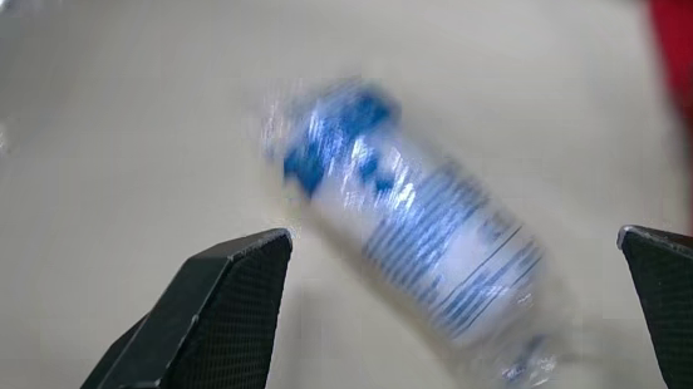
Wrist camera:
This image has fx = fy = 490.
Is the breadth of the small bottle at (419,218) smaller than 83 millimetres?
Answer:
yes
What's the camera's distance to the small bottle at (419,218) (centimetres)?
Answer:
approx. 11.4 centimetres
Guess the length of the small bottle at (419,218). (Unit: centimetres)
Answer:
approx. 9.3 centimetres
